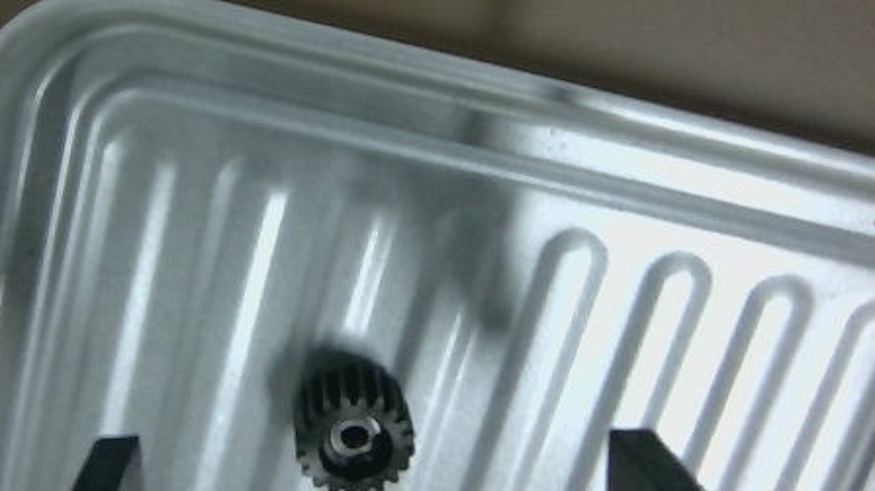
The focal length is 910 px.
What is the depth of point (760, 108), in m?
0.161
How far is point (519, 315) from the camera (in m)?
0.168
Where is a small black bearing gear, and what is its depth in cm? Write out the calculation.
Position in the image: (353, 427)
Opposite edges: (331, 369), (371, 490)
Span in pixels = √((371 - 331)² + (490 - 369)²) = 127 px
Physical span ≈ 2.2 cm
Depth = focal length × physical span / span in pixels = 910 × 2.2 / 127 = 15.8 cm
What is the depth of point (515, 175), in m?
0.160
